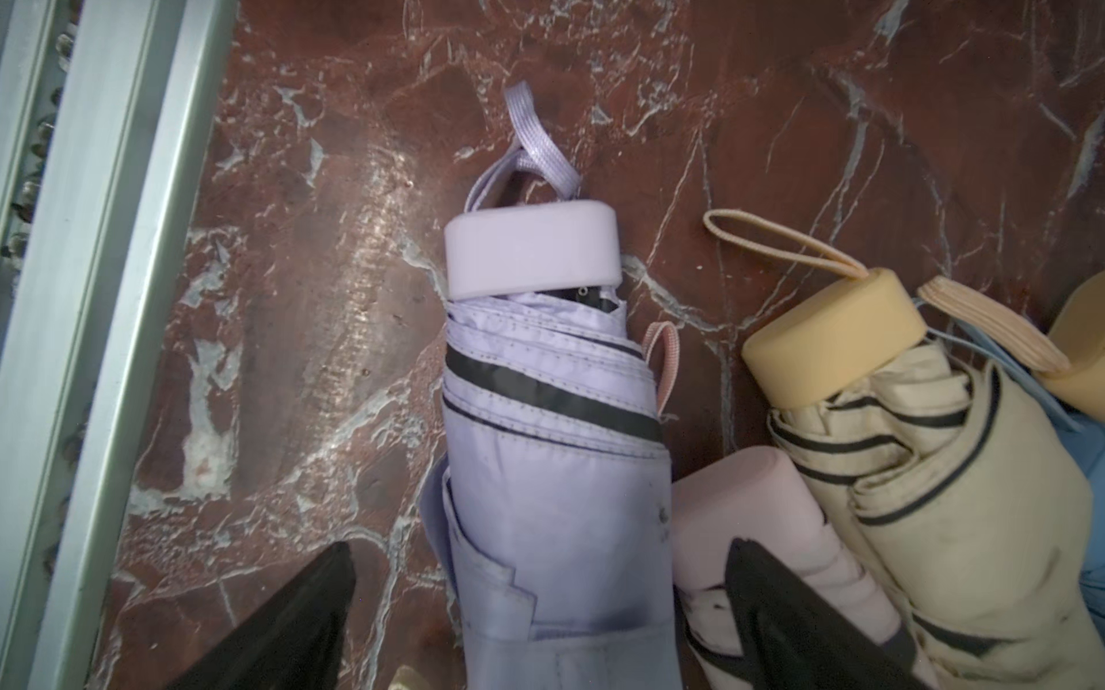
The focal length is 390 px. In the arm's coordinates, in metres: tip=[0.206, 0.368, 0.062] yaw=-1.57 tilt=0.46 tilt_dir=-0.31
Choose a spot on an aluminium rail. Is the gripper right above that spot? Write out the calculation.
Aluminium rail: pixel (107, 298)
Where the gripper would land: (544, 556)
Error right in the picture ≈ -0.144 m
Error up in the picture ≈ 0.062 m
Picture right, in the arm's axes = (cos(yaw), sin(yaw)) = (cos(-1.57), sin(-1.57)) = (0.001, -1.000)
Picture up, in the arm's axes = (-sin(yaw), cos(yaw)) = (1.000, 0.001)
Move = error right × picture right + error up × picture up = -0.144 × (0.001, -1.000) + 0.062 × (1.000, 0.001) = (0.062, 0.144) m
Goal = tip + move = (0.206, 0.368) + (0.062, 0.144) = (0.268, 0.512) m
Distance to move = √(0.062² + 0.144²) = 0.157 m
Lined up (within 0.02 m)? 0.157 ≥ 0.02, so no
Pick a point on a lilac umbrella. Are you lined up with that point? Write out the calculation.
Lilac umbrella: pixel (555, 453)
Where the gripper would land: (544, 556)
Error right in the picture ≈ 0.003 m
Error up in the picture ≈ 0.024 m
Picture right, in the arm's axes = (cos(yaw), sin(yaw)) = (cos(-1.57), sin(-1.57)) = (0.001, -1.000)
Picture up, in the arm's axes = (-sin(yaw), cos(yaw)) = (1.000, 0.001)
Move = error right × picture right + error up × picture up = 0.003 × (0.001, -1.000) + 0.024 × (1.000, 0.001) = (0.024, -0.003) m
Goal = tip + move = (0.206, 0.368) + (0.024, -0.003) = (0.230, 0.365) m
Distance to move = √(0.024² + (-0.003)²) = 0.024 m
Lined up (within 0.02 m)? 0.024 ≥ 0.02, so no
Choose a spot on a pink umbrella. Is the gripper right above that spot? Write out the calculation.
Pink umbrella: pixel (759, 495)
Where the gripper would land: (544, 556)
Error right in the picture ≈ 0.067 m
Error up in the picture ≈ 0.007 m
Picture right, in the arm's axes = (cos(yaw), sin(yaw)) = (cos(-1.57), sin(-1.57)) = (0.001, -1.000)
Picture up, in the arm's axes = (-sin(yaw), cos(yaw)) = (1.000, 0.001)
Move = error right × picture right + error up × picture up = 0.067 × (0.001, -1.000) + 0.007 × (1.000, 0.001) = (0.007, -0.067) m
Goal = tip + move = (0.206, 0.368) + (0.007, -0.067) = (0.213, 0.301) m
Distance to move = √(0.007² + (-0.067)²) = 0.067 m
Lined up (within 0.02 m)? 0.067 ≥ 0.02, so no
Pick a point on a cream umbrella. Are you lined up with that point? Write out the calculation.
Cream umbrella: pixel (933, 478)
Where the gripper would land: (544, 556)
Error right in the picture ≈ 0.116 m
Error up in the picture ≈ 0.013 m
Picture right, in the arm's axes = (cos(yaw), sin(yaw)) = (cos(-1.57), sin(-1.57)) = (0.001, -1.000)
Picture up, in the arm's axes = (-sin(yaw), cos(yaw)) = (1.000, 0.001)
Move = error right × picture right + error up × picture up = 0.116 × (0.001, -1.000) + 0.013 × (1.000, 0.001) = (0.013, -0.116) m
Goal = tip + move = (0.206, 0.368) + (0.013, -0.116) = (0.219, 0.252) m
Distance to move = √(0.013² + (-0.116)²) = 0.117 m
Lined up (within 0.02 m)? 0.117 ≥ 0.02, so no
